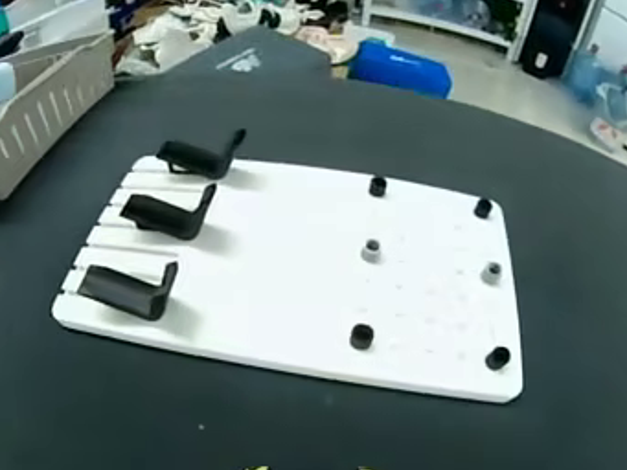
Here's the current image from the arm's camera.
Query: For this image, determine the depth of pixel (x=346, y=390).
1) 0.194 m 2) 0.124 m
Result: 1
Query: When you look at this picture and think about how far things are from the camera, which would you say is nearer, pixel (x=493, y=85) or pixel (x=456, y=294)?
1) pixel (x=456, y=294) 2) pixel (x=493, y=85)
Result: 1
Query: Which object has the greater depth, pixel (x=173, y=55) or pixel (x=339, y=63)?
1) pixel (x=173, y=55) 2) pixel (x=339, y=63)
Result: 2
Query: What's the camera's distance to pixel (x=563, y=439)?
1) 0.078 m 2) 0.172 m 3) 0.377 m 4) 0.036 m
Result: 2
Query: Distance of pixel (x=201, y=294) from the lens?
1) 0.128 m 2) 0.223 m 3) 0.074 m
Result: 2
